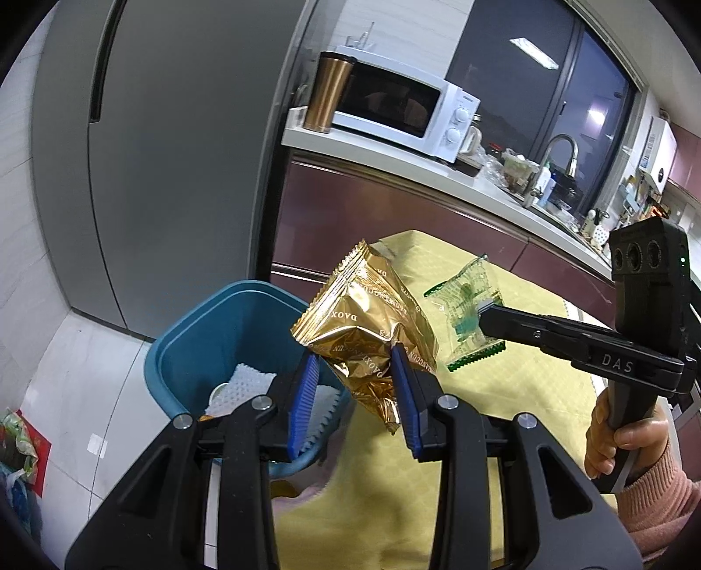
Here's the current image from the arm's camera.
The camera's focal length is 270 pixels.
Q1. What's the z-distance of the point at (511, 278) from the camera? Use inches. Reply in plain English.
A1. The z-distance from the camera to the point at (511, 278) is 17.6in.

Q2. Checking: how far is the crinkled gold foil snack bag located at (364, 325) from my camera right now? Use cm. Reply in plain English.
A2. The crinkled gold foil snack bag located at (364, 325) lies at roughly 11.9cm from the camera.

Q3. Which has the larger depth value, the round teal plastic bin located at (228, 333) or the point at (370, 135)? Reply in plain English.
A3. Looking at the round teal plastic bin located at (228, 333) and the point at (370, 135), the one further back is the point at (370, 135).

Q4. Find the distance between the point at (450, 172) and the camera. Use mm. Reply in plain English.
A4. The z-distance from the camera to the point at (450, 172) is 677mm.

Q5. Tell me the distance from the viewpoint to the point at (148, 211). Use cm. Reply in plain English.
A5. Measured from the camera, the point at (148, 211) is 50.7cm away.

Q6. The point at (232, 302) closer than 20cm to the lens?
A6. No

